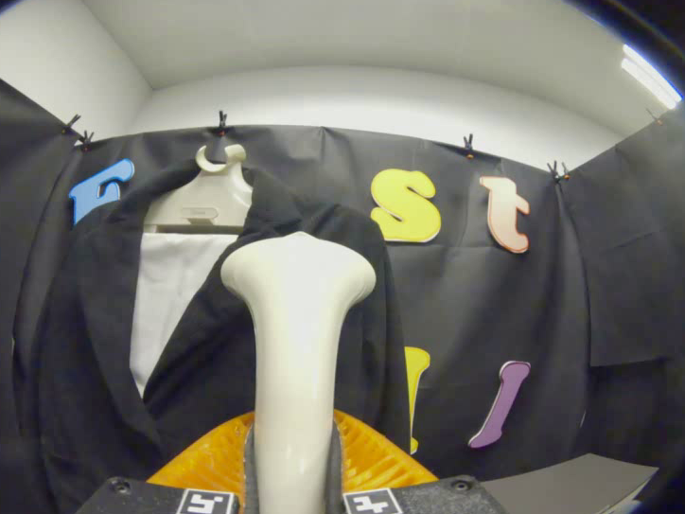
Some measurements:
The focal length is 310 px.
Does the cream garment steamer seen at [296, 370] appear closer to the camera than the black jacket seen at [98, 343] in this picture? Yes
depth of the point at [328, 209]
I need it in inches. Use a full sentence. From the viewpoint of this photo, the point at [328, 209] is 13.2 in away.
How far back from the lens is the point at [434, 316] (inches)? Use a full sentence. As far as I can tell, the point at [434, 316] is 27.6 in from the camera.
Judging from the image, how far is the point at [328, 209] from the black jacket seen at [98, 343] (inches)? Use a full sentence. The black jacket seen at [98, 343] lies at a distance from the point at [328, 209] of about 11.1 in.
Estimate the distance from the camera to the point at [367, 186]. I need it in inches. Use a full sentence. Relative to the camera, the point at [367, 186] sits at a depth of 32.2 in.
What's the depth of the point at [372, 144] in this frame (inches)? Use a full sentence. Measured from the camera, the point at [372, 144] is 35.1 in away.
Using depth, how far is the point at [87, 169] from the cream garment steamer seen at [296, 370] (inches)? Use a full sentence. The 3D distance between the point at [87, 169] and the cream garment steamer seen at [296, 370] comes to 44.2 in.
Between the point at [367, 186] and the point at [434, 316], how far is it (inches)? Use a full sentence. Measured in 3D, the distance from the point at [434, 316] to the point at [367, 186] is 16.8 in.
